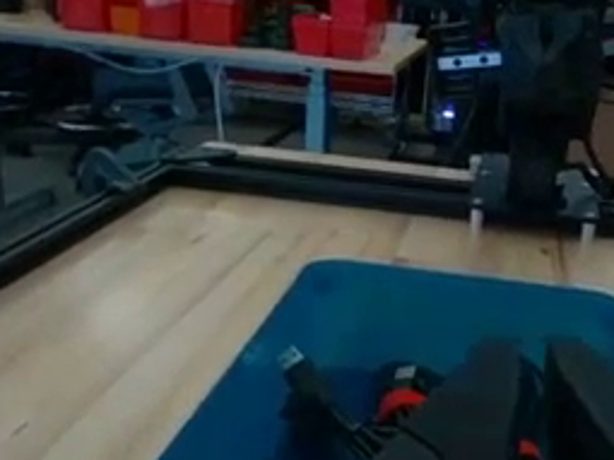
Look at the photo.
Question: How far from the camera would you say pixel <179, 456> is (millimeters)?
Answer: 305 millimeters

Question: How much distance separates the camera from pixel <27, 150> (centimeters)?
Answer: 424.7 centimeters

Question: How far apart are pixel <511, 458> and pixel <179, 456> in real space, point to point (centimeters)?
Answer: 25.1 centimeters

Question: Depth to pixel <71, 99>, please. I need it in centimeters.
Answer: 443.2 centimeters

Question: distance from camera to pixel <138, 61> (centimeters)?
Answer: 379.9 centimeters

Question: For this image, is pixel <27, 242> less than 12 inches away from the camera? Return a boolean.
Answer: false

